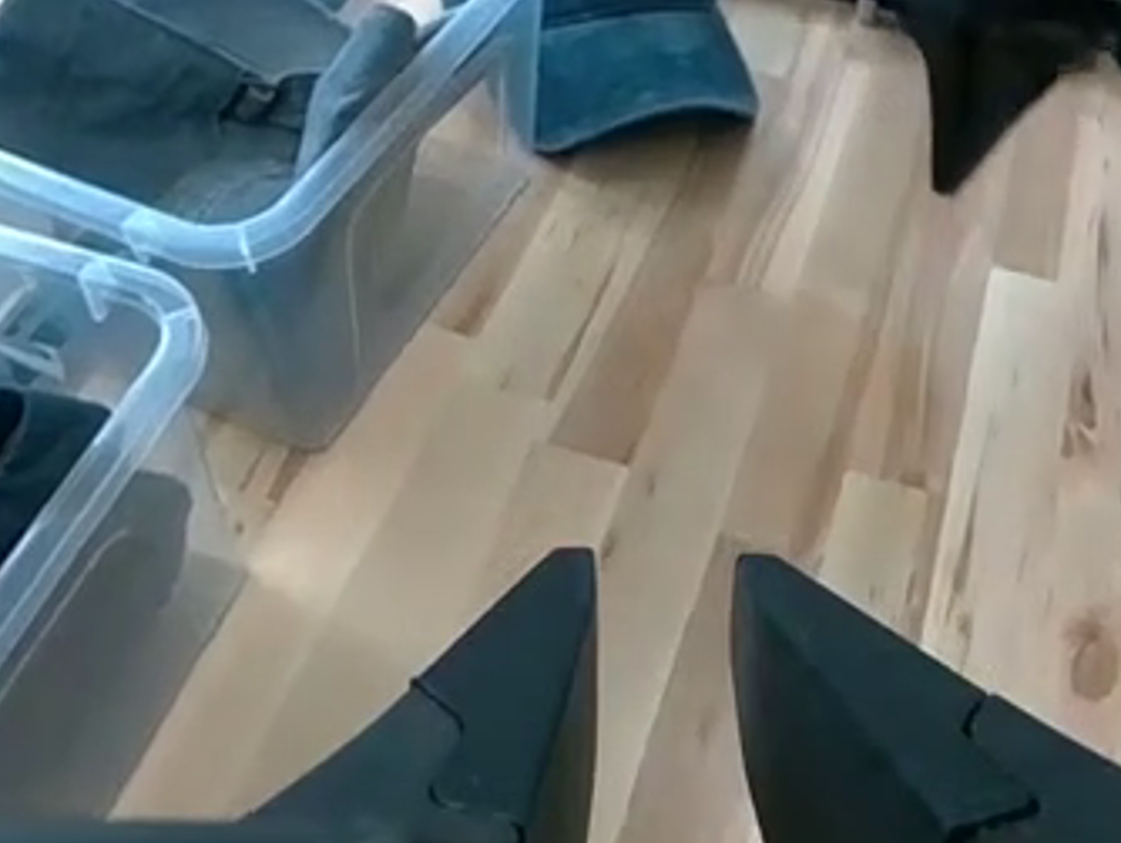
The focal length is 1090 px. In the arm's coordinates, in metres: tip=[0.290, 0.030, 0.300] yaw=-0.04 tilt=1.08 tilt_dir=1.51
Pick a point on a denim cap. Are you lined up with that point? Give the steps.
Denim cap: at (176, 89)
Going straight down, the gripper lands: below the picture
Error right in the picture ≈ -0.181 m
Error up in the picture ≈ 0.359 m
Picture right, in the arm's axes = (cos(yaw), sin(yaw)) = (cos(-0.04), sin(-0.04)) = (0.999, -0.040)
Picture up, in the arm's axes = (-sin(yaw), cos(yaw)) = (0.040, 0.999)
Move = error right × picture right + error up × picture up = -0.181 × (0.999, -0.040) + 0.359 × (0.040, 0.999) = (-0.166, 0.366) m
New position = tip + move = (0.290, 0.030) + (-0.166, 0.366) = (0.124, 0.396) m
Length of the move = √((-0.166)² + 0.366²) = 0.402 m
Lined up (within 0.02 m)? 0.402 ≥ 0.02, so no
